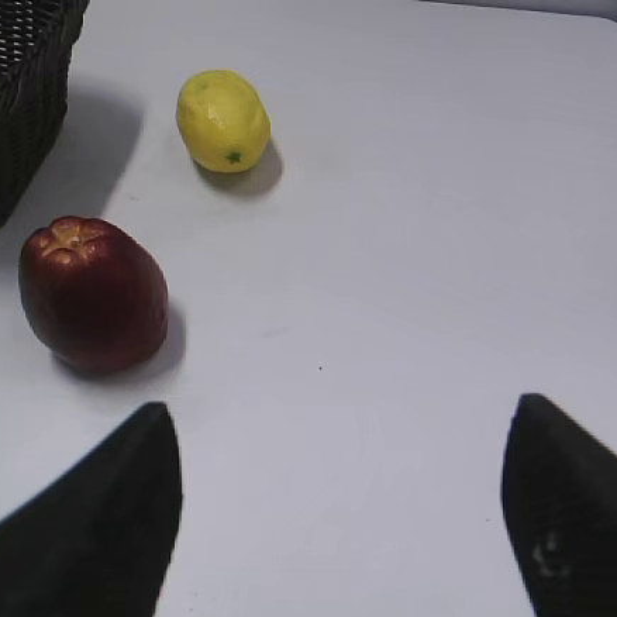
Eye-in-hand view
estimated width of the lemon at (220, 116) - 2.3 in
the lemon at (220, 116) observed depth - 17.7 in
